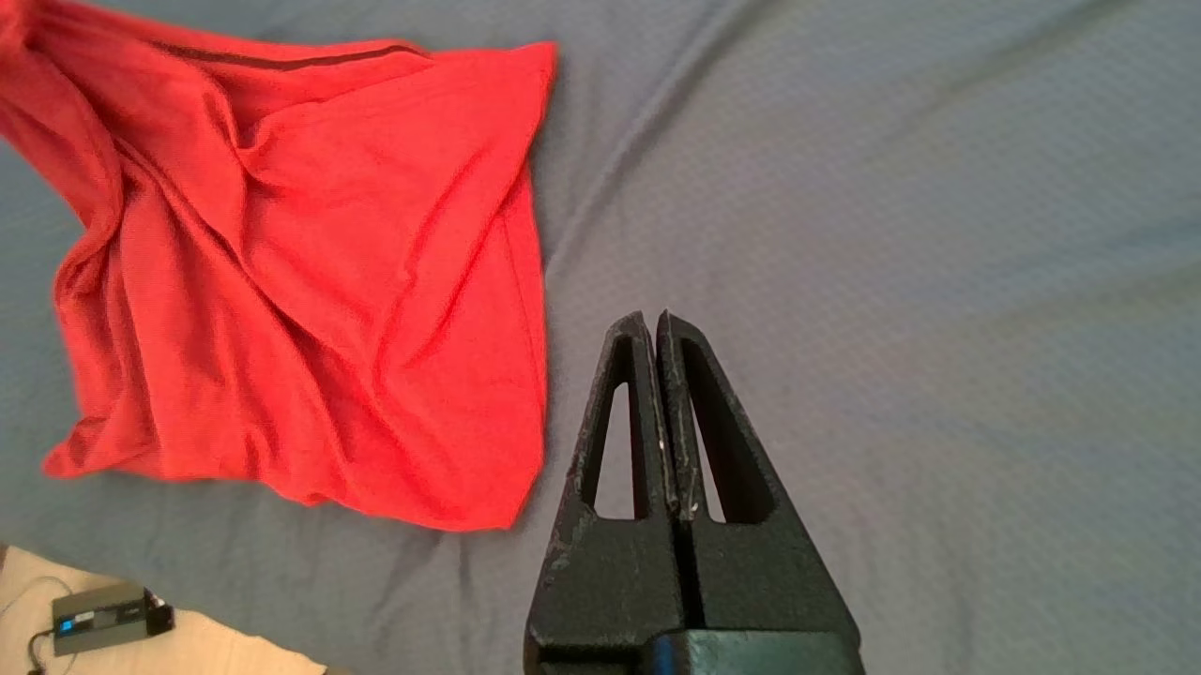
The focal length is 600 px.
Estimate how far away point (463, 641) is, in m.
0.331
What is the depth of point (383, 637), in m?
0.354
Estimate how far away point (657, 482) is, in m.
0.090
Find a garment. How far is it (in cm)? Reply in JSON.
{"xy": [297, 282], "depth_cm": 38.1}
